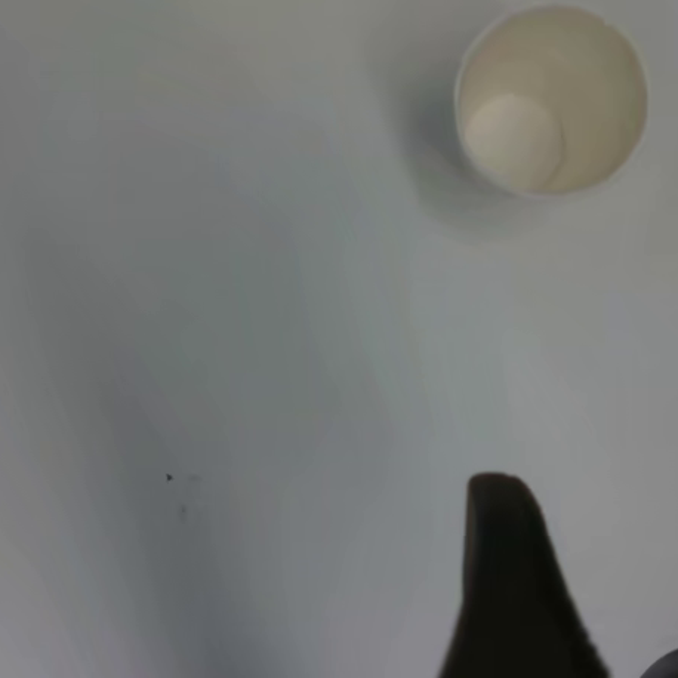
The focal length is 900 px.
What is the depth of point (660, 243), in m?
0.538
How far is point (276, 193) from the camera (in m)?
0.546
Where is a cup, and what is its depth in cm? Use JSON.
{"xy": [552, 82], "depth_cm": 51.1}
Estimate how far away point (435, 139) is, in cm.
54.2
